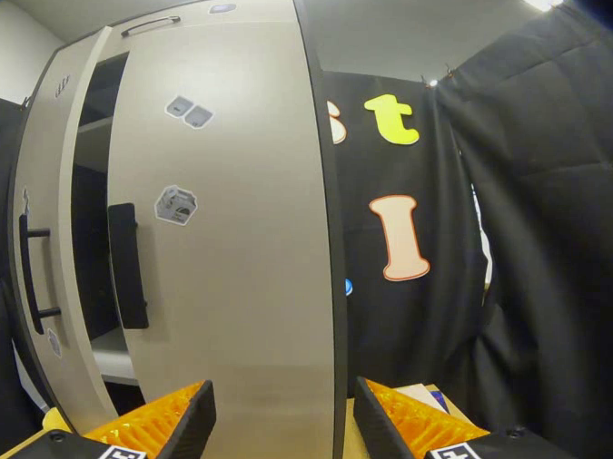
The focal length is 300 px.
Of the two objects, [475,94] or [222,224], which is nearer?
[222,224]

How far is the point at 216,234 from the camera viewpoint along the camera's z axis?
0.29 metres

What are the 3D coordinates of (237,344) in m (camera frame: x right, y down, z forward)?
(-0.076, 0.144, 0.291)

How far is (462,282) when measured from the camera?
36.90 inches

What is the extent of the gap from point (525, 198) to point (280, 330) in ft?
2.68

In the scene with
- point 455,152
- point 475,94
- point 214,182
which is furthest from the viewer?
point 455,152

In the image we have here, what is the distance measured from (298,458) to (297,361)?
0.704 feet

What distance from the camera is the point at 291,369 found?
30.9 centimetres

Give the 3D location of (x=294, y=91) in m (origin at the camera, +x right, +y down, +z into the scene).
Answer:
(-0.011, -0.195, 0.320)

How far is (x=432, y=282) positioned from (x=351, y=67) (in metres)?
1.05

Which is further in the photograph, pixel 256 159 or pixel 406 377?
pixel 406 377

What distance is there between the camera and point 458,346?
91.9 cm

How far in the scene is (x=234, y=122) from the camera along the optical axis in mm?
298

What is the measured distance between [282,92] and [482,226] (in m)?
0.92

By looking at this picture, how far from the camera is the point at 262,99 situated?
0.31m

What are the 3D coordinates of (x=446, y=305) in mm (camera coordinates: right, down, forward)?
(516, 296, 931)

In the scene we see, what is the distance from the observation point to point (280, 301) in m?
0.31

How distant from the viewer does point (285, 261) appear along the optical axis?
1.016 ft

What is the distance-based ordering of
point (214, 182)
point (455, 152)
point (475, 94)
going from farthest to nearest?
1. point (455, 152)
2. point (475, 94)
3. point (214, 182)

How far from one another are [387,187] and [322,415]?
806mm

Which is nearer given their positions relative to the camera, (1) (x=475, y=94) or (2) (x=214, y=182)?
(2) (x=214, y=182)

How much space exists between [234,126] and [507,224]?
2.872ft

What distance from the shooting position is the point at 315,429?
0.32 meters
